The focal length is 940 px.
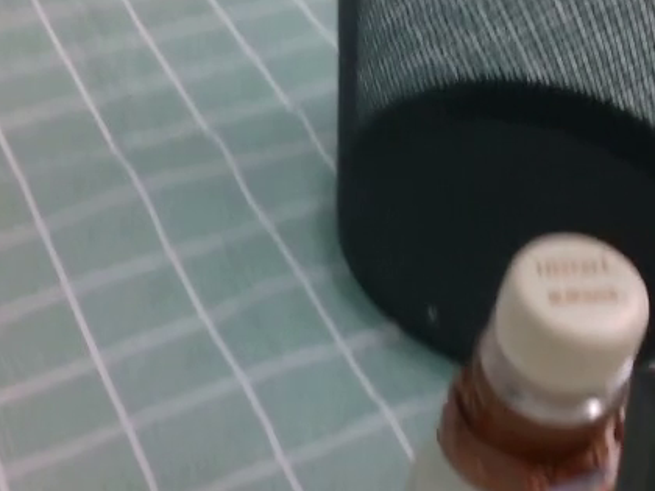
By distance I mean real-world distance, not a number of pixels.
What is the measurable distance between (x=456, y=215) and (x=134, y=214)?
5.94 inches

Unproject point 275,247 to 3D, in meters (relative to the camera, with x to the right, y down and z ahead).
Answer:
(-0.024, 0.001, 0.437)

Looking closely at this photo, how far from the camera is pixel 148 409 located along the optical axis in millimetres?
377

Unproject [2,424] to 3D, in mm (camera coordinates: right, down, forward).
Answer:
(-126, 70, 371)

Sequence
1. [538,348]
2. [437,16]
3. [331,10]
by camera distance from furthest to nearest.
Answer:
[331,10]
[437,16]
[538,348]

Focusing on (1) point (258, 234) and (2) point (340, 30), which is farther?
(1) point (258, 234)

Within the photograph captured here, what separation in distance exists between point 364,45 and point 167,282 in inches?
5.32

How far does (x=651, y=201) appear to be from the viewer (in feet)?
1.386

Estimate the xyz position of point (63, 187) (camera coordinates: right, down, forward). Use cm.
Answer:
(-12.7, -2.8, 45.7)

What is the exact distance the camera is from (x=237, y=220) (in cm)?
44.7

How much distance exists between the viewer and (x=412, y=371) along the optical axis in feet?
1.288

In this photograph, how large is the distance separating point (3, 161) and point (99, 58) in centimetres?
8.9

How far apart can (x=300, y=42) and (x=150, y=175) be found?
133 mm

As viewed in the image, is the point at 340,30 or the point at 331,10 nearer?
the point at 340,30

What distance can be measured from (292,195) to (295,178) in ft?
0.038

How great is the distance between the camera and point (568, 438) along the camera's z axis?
0.227m

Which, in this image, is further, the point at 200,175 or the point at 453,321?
the point at 200,175

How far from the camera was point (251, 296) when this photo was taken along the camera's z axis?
1.366ft

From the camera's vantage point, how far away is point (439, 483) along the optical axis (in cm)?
25.6

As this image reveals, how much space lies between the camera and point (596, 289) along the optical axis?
0.696ft

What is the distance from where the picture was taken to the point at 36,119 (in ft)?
1.600

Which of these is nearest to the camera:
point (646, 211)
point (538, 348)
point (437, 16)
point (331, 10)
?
point (538, 348)

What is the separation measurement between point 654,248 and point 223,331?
193 millimetres
